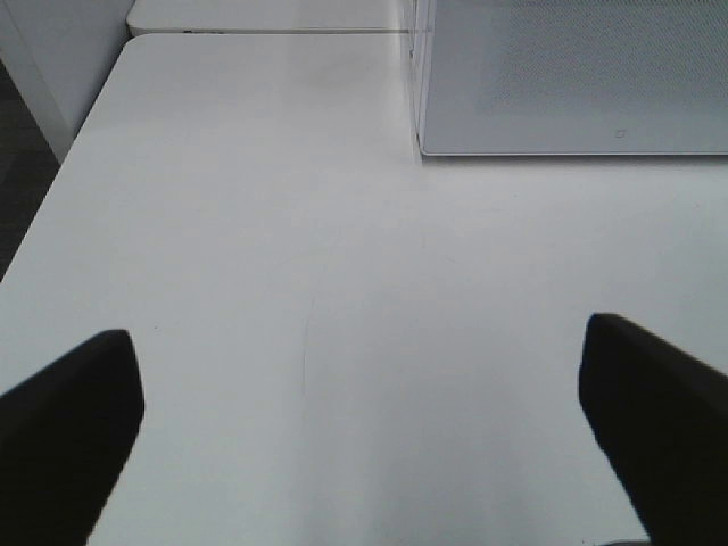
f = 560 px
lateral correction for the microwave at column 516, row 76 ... right
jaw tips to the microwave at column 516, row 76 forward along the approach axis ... 37.5 cm
